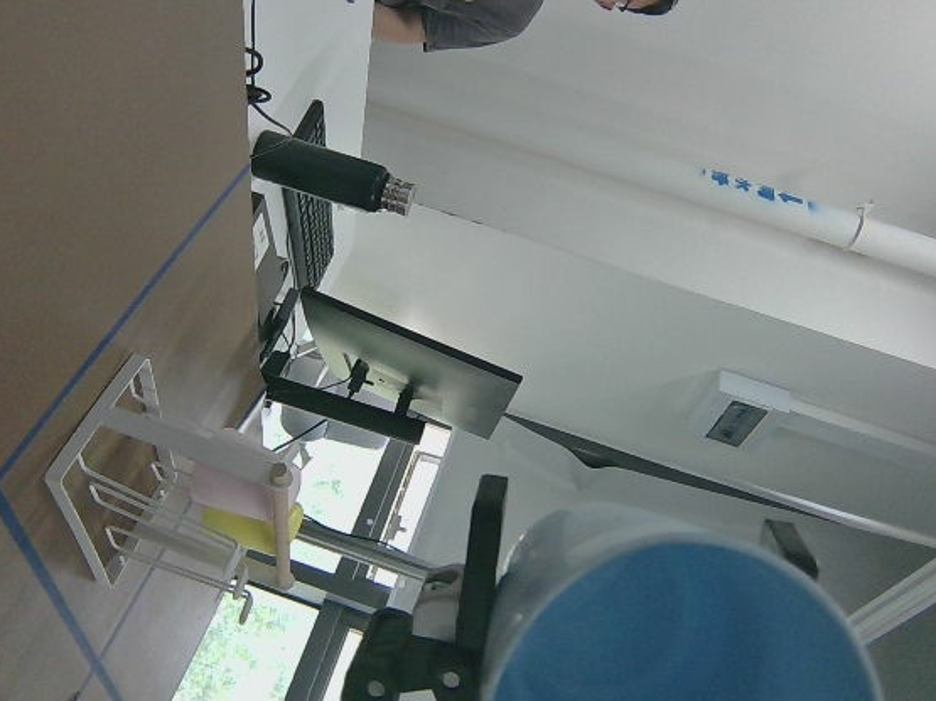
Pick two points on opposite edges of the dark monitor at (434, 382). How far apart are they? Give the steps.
Physical span ≈ 31.4 cm
Endpoints: (310, 331), (503, 411)
Apparent span = √((503 - 310)² + (411 - 331)²) = 209 px
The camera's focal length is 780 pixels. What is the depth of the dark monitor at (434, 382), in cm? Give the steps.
Depth = focal length · physical span / apparent span = 780 · 31.4 / 209 = 117.2 cm
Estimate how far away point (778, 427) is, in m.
2.70
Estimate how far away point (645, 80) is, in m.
2.70
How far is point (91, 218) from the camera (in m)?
0.56
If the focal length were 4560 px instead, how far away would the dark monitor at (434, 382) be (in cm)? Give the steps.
Depth = focal length · physical span / apparent span = 4560 · 31.4 / 209 = 685.1 cm
